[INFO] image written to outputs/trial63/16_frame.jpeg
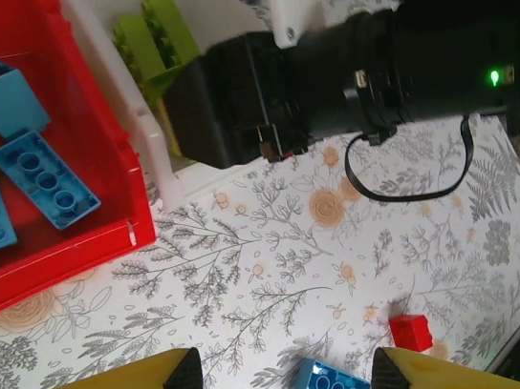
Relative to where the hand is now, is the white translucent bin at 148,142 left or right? left
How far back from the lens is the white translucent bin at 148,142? ~225 millimetres
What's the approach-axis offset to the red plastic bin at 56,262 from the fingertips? ~123 millimetres
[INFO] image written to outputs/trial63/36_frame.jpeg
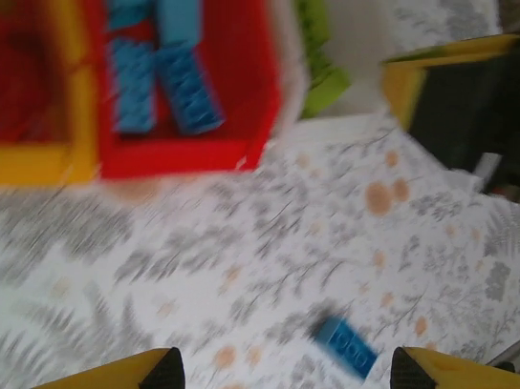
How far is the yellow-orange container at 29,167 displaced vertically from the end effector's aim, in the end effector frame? up 11 millimetres
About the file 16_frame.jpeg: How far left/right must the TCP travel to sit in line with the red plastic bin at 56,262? left 138 millimetres
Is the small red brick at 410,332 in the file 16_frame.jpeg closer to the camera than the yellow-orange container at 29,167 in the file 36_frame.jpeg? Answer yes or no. no
